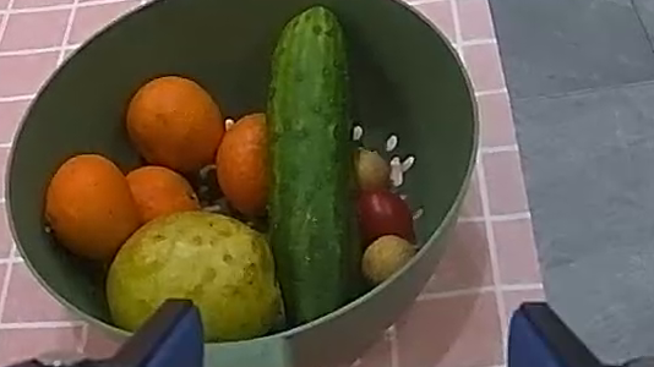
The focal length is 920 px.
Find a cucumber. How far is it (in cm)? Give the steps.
Position in the image: (312, 182)
Endpoints: (269, 168), (352, 163)
Apparent size = √((352 − 269)² + (168 − 163)²) = 83 px
True size ≈ 3.5 cm
Depth = focal length × true size / apparent size = 920 × 3.5 / 83 = 38.8 cm
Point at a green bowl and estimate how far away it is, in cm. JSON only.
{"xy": [211, 33], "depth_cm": 44.1}
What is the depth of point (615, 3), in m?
1.107
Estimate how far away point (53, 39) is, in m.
0.545
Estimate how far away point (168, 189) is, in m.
0.402
